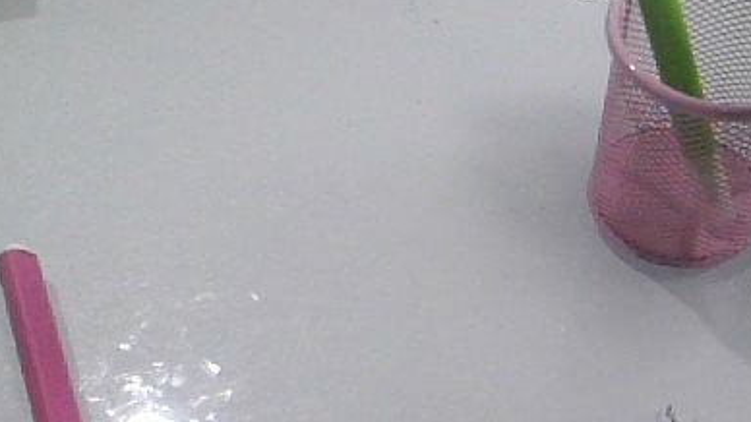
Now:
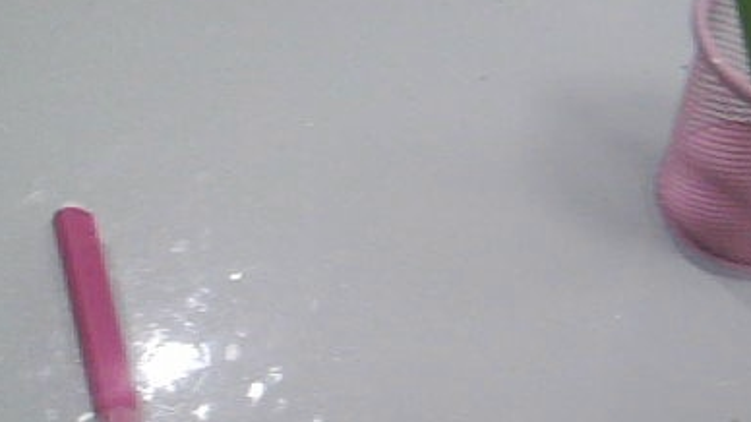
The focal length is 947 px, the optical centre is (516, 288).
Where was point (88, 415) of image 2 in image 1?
out of view
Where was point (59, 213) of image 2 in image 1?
[3, 256]
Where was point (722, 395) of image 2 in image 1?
[663, 387]
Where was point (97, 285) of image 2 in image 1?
[41, 321]
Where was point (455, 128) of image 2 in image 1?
[392, 151]
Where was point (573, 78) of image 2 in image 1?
[505, 97]
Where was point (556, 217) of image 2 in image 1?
[493, 229]
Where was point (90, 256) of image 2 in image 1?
[32, 293]
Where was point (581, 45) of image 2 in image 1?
[511, 66]
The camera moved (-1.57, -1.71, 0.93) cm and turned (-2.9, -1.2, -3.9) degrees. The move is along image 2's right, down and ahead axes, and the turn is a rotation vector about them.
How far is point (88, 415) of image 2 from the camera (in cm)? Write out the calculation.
Match in image 1: out of view, so can't triangulate
Depth by eye ≈ 34.9 cm
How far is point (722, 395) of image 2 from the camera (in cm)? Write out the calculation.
Match in image 1: (663, 387)
Lens distortion: small
With the camera's turn undone = (663, 387) rotated by (2.9, 1.2, 3.9) degrees = (677, 349)
Disparity in y = 349 − 395 = -46 px
Pixels from centre = 349 − 288 = 61 px
Depth = (focal length × move down − pixels from centre × move ahead) ÷ disparity = (947 × (-1.71) − 61 × 0.93) ÷ (-46) = (-1619.37 − 56.73) ÷ (-46) = -1676.1 ÷ (-46) = 36.4 cm
